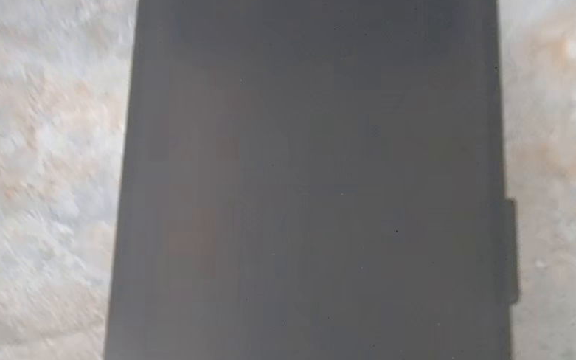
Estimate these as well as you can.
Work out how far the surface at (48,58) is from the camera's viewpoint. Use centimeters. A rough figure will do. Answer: 18cm
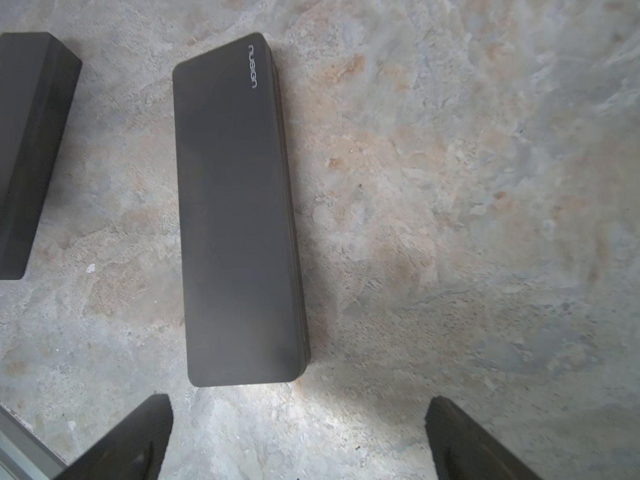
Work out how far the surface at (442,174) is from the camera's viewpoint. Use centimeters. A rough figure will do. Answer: 17cm
